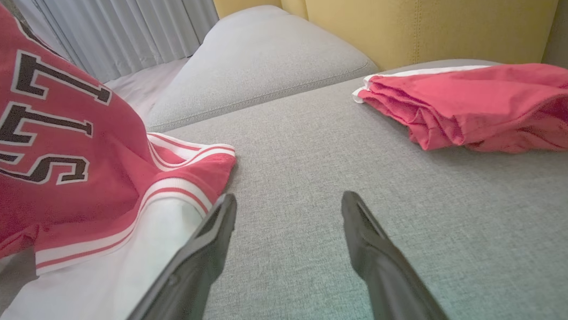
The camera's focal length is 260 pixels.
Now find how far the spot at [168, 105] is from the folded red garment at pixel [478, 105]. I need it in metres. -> It comes to 0.583 m.
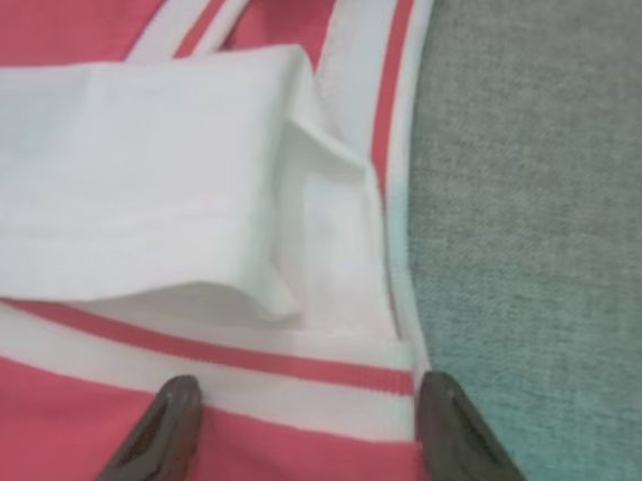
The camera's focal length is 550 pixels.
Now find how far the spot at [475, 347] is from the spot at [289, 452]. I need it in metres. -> It comes to 0.041 m.
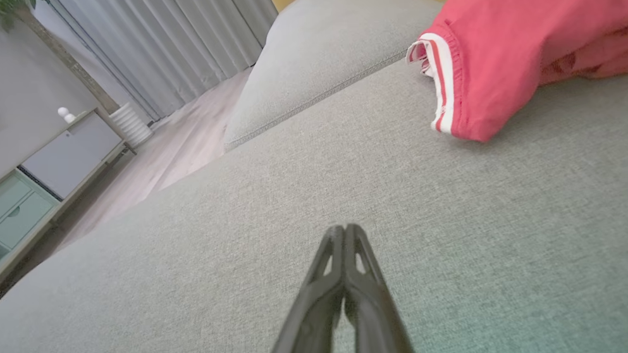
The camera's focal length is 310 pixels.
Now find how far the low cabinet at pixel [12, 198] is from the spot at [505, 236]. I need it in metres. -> It comes to 2.627 m.
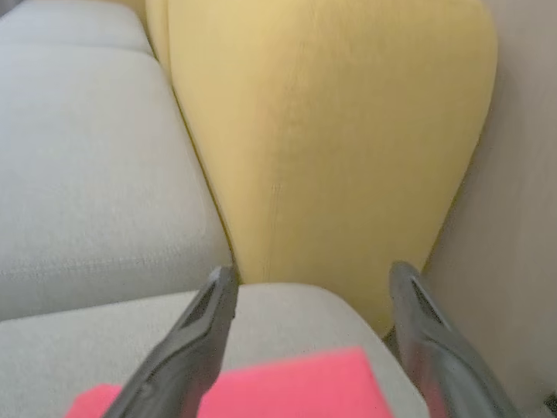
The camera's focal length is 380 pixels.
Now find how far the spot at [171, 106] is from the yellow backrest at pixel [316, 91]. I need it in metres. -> It comes to 0.563 m.
